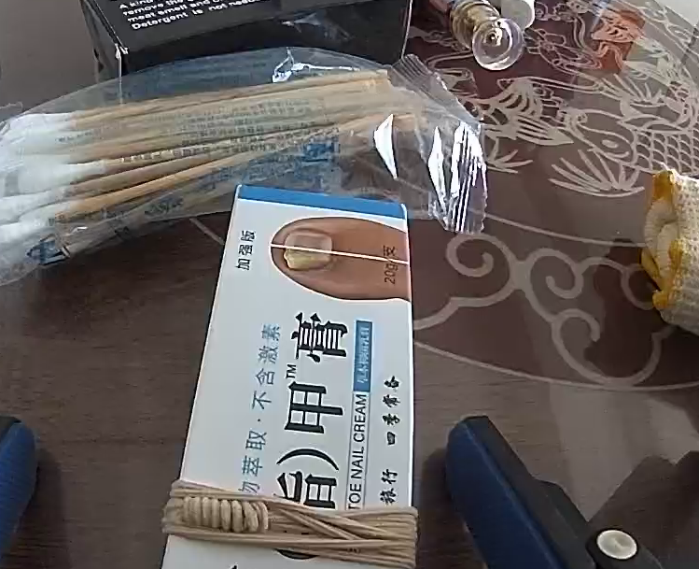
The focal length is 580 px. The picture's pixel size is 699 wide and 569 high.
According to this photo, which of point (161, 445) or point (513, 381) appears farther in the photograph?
point (513, 381)

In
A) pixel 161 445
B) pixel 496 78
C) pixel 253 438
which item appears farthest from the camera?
pixel 496 78

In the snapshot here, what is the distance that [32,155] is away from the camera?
0.405ft

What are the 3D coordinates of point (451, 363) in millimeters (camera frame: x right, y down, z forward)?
(25, 19, 140)

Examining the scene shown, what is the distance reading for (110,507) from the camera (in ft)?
0.347

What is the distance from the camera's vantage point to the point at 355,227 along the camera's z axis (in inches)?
5.06

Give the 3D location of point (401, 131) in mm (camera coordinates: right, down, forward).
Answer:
(14, -38, 142)

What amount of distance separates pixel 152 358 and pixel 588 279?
4.90 inches

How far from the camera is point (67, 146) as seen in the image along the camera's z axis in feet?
0.411

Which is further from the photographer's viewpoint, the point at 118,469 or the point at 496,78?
the point at 496,78

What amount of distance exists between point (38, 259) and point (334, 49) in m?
0.118

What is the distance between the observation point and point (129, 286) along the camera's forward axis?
0.452 feet

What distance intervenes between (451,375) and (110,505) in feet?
0.274

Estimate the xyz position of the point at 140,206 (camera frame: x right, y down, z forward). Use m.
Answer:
(-0.048, -0.018, 0.126)

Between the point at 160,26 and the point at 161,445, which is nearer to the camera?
the point at 161,445

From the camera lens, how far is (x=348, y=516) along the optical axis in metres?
0.090

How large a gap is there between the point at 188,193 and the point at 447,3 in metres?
0.144

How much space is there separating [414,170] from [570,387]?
6.9 cm

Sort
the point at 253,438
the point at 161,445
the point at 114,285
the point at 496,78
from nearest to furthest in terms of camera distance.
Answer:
the point at 253,438 < the point at 161,445 < the point at 114,285 < the point at 496,78

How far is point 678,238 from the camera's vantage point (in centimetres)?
13.9

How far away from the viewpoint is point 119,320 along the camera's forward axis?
0.132m

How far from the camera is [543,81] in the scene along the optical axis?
0.224m

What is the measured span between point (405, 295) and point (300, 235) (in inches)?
1.03
